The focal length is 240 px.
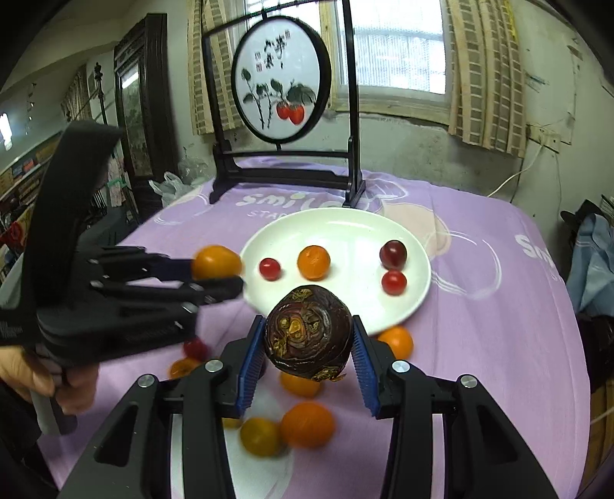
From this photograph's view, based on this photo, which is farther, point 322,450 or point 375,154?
point 375,154

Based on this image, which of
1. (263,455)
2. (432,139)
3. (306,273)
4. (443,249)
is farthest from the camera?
(432,139)

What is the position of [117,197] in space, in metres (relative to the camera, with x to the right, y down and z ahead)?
(-1.533, -0.516, 1.380)

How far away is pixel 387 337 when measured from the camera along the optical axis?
0.21 m

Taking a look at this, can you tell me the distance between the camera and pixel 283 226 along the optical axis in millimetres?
385

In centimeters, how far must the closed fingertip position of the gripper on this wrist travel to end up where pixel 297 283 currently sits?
18.3

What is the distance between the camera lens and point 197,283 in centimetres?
14.0

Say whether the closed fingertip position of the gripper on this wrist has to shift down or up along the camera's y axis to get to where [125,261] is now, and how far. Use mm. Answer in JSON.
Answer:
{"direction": "up", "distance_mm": 37}

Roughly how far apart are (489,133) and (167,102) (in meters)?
1.79

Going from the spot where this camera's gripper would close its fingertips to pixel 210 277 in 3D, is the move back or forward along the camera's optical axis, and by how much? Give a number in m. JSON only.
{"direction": "forward", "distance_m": 0.030}

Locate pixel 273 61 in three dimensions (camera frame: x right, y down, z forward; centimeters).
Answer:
(-7.0, -39.7, 33.8)

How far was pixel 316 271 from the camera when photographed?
29.7 cm

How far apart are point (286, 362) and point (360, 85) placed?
44.80 inches

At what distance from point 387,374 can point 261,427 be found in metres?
0.14

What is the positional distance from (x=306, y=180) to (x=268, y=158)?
279 millimetres

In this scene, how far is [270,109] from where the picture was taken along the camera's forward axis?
42.3 centimetres

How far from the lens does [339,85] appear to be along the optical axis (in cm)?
84.0

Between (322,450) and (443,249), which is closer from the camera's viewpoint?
(322,450)

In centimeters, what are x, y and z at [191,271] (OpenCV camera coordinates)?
(-9.4, 0.8, 17.2)

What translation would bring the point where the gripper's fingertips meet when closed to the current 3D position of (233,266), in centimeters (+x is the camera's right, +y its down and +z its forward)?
(-5.7, -3.3, 4.0)

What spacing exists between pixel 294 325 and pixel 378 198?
0.43 meters

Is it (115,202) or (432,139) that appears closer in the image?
(432,139)

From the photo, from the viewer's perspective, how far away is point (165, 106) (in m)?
1.10

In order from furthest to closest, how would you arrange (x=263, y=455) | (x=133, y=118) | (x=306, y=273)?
(x=133, y=118), (x=306, y=273), (x=263, y=455)

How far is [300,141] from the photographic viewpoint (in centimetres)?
107.4

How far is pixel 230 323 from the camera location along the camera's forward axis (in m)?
0.27
